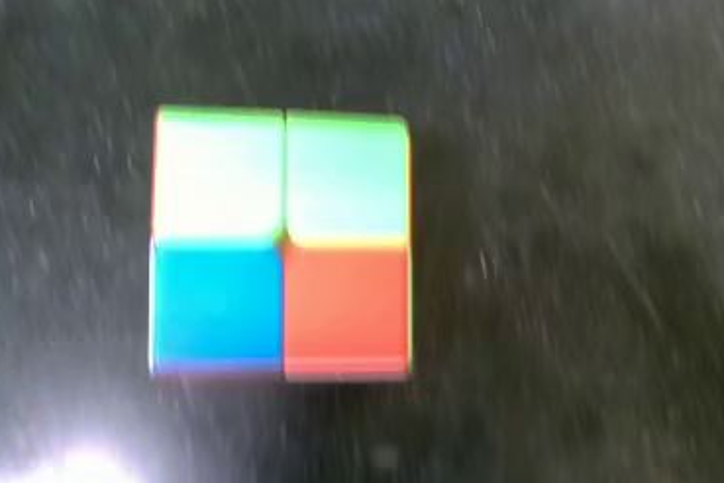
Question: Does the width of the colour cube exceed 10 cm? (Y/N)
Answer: N.

